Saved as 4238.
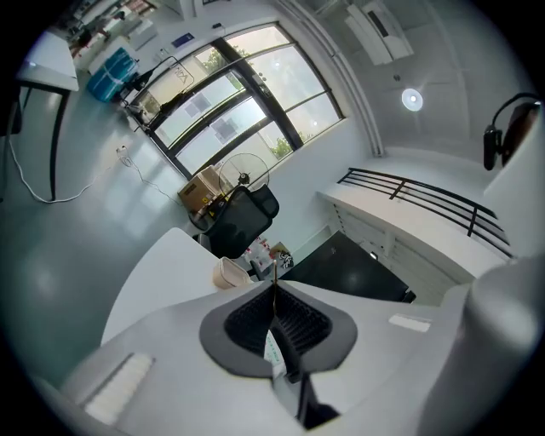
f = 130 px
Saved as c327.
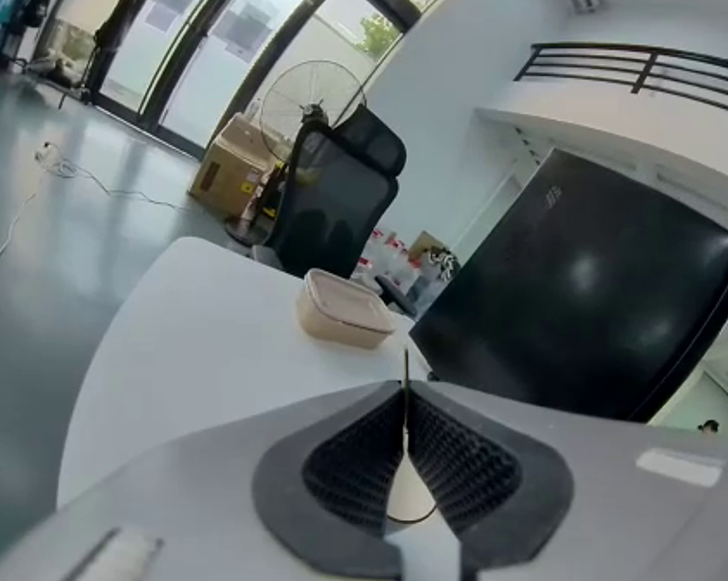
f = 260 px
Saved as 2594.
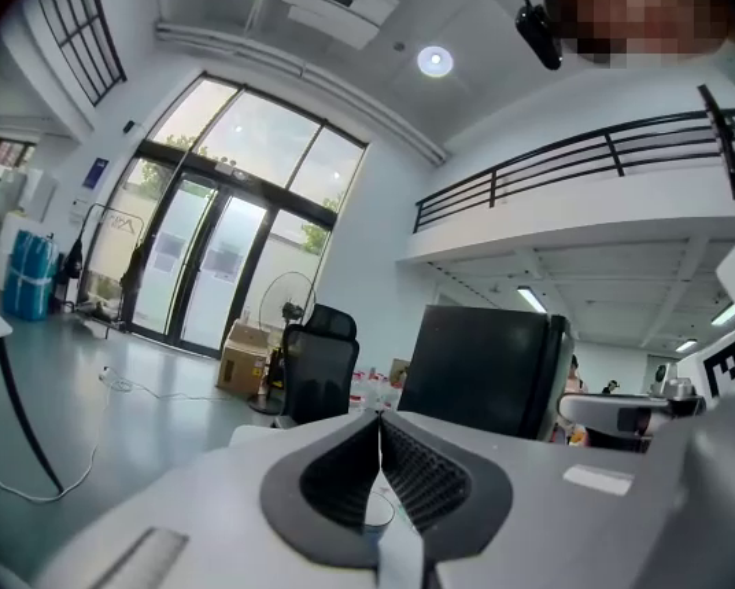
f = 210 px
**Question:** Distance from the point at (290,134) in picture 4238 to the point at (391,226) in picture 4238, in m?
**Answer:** 2.8 m

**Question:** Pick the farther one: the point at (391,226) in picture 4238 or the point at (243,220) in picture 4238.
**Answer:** the point at (391,226) in picture 4238

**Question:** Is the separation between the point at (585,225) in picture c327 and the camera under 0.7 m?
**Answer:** yep

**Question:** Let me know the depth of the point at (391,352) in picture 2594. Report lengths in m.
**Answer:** 3.3 m

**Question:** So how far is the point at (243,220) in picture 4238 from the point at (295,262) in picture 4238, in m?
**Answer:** 3.1 m

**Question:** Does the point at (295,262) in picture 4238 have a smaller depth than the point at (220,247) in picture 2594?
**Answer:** nope

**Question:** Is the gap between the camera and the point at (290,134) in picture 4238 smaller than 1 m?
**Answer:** nope

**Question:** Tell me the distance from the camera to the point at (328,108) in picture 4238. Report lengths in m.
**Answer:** 2.7 m

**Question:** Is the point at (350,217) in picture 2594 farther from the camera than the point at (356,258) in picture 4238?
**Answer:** yep

